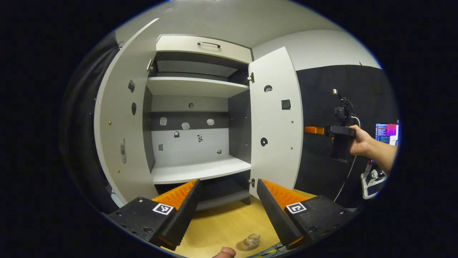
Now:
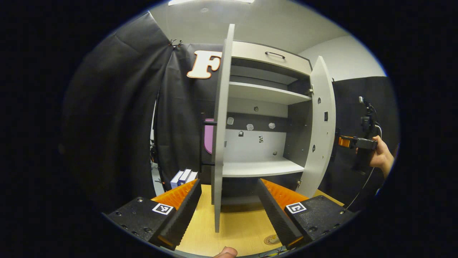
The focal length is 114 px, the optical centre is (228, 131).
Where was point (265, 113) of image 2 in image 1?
[202, 109]
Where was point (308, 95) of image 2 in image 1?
[247, 84]
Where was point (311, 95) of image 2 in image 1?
[248, 83]
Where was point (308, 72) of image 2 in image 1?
[248, 60]
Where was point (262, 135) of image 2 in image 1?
[201, 133]
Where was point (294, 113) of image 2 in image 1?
[234, 105]
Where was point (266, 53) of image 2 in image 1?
[198, 43]
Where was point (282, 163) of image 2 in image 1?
[229, 162]
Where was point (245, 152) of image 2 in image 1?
[185, 154]
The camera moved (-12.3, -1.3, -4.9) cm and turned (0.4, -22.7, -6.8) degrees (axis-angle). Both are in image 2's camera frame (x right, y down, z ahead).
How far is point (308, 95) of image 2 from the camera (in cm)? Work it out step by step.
Same point in image 1: (247, 84)
Lens distortion: too large to triangulate
Depth ≈ 49.8 cm
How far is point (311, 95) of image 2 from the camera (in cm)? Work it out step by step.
Same point in image 1: (248, 83)
Lens distortion: too large to triangulate
Depth ≈ 47.6 cm
